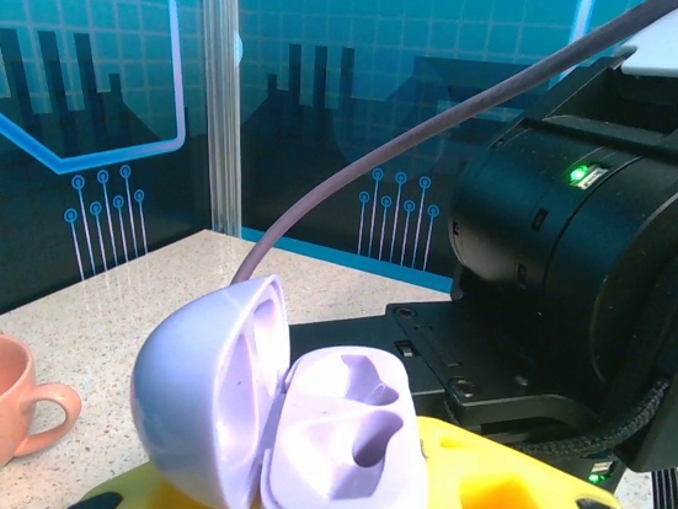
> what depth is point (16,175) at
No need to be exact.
533 mm.
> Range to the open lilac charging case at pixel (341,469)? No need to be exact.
61 mm.
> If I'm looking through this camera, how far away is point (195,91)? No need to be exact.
745 mm.
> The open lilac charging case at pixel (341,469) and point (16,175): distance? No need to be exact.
604 mm.
